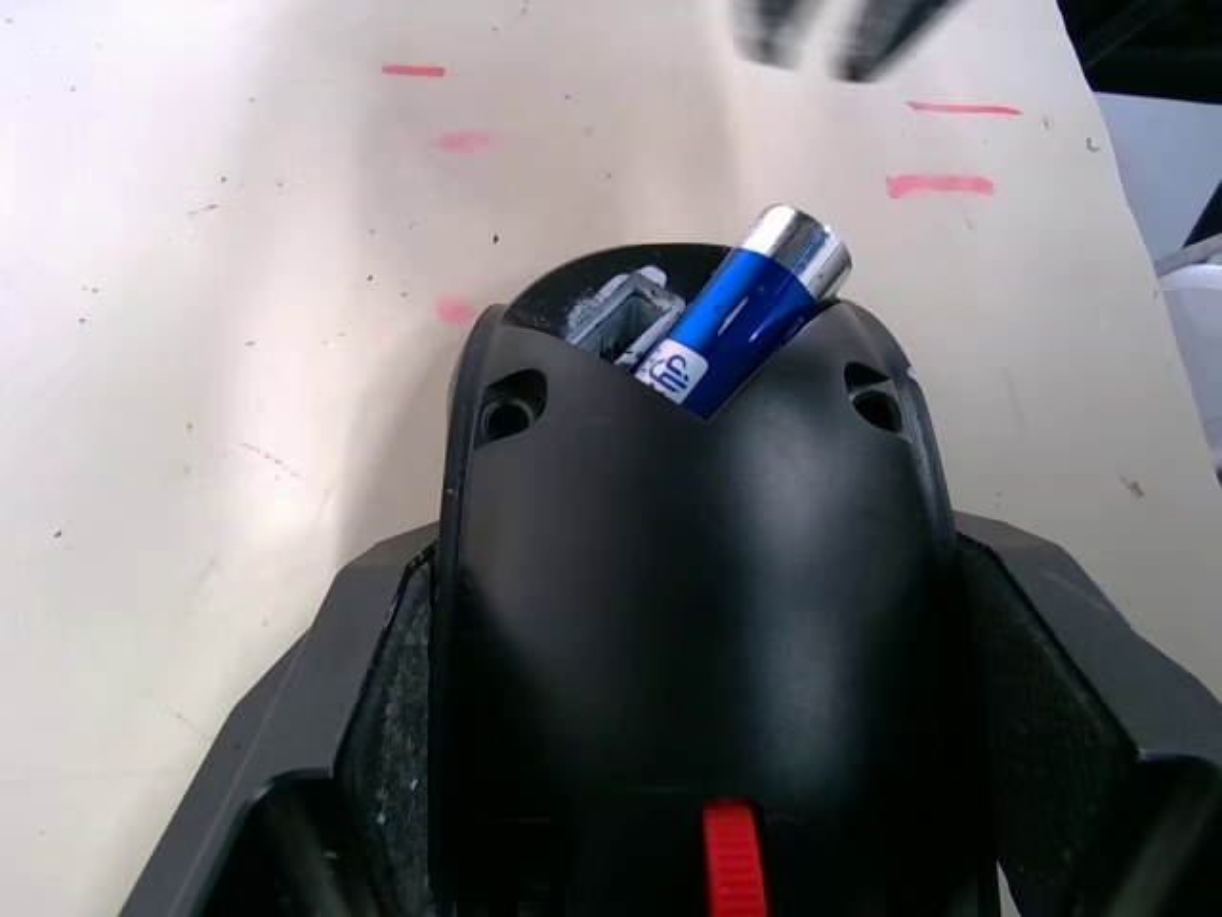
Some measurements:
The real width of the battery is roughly 12mm.
